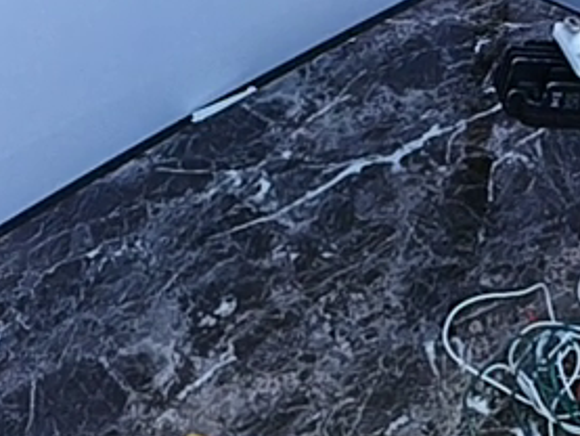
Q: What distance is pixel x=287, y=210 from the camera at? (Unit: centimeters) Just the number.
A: 49.8
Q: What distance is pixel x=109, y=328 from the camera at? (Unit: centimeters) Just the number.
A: 44.1
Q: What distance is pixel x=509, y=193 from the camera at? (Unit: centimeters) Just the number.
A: 48.5
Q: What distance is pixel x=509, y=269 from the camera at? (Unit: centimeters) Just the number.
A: 43.9
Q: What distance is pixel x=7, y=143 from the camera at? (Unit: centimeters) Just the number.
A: 51.4
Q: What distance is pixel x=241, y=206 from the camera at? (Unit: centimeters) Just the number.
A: 50.5
